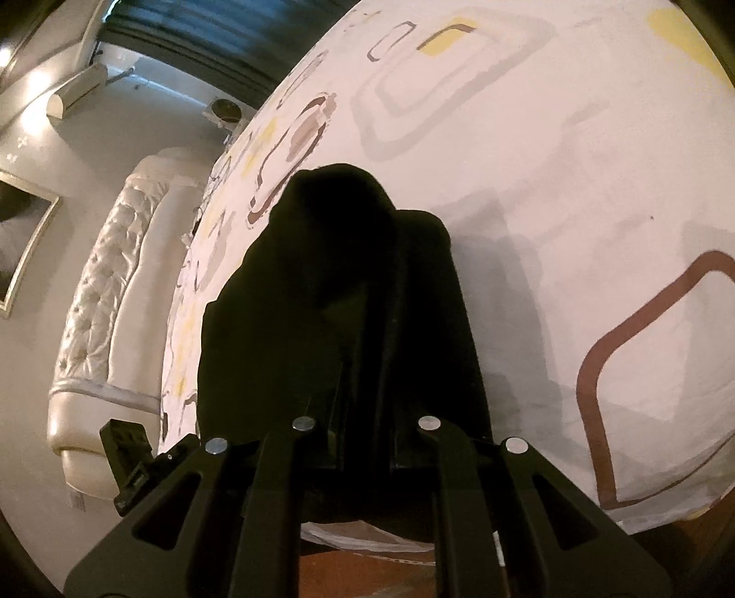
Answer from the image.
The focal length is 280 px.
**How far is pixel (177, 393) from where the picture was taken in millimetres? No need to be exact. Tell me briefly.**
The distance between the lens and pixel (177, 393) is 659 mm.

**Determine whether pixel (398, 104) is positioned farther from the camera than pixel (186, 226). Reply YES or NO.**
NO

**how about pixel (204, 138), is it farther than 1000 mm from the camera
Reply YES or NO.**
YES

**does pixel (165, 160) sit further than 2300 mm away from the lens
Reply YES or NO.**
NO

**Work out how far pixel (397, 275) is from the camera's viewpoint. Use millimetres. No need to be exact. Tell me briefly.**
Pixel (397, 275) appears at a camera distance of 120 mm.

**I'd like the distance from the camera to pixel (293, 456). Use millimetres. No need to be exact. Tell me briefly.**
The photo places pixel (293, 456) at a depth of 63 mm.

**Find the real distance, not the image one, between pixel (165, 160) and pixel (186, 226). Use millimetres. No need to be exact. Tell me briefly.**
From pixel (165, 160) to pixel (186, 226) it is 623 mm.

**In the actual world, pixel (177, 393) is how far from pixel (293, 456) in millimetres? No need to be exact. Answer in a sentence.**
The segment joining pixel (177, 393) and pixel (293, 456) has a length of 836 mm.

